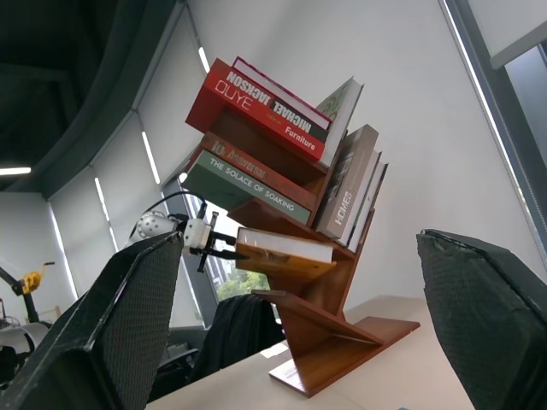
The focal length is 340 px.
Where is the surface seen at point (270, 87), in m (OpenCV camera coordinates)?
(0.002, -0.205, 0.587)

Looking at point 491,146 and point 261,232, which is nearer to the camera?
point 261,232

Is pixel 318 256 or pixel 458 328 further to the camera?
pixel 318 256

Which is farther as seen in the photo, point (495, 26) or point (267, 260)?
point (495, 26)

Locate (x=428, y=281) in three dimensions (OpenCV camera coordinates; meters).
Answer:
(0.045, 0.022, 0.095)

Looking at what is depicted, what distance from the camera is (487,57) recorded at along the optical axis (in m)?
0.78

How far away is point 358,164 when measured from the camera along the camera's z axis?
646 mm

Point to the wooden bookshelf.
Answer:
(332, 342)

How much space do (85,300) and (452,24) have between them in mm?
1009

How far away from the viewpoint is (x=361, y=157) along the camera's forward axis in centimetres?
64.8

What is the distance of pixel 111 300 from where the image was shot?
0.211 ft

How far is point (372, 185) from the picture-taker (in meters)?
0.67

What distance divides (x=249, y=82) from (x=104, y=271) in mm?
543

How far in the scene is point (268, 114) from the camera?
0.57 meters

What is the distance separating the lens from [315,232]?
60.2 centimetres

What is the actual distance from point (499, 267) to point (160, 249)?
7.7 cm

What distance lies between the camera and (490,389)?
0.07 metres

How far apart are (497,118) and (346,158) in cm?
41.3
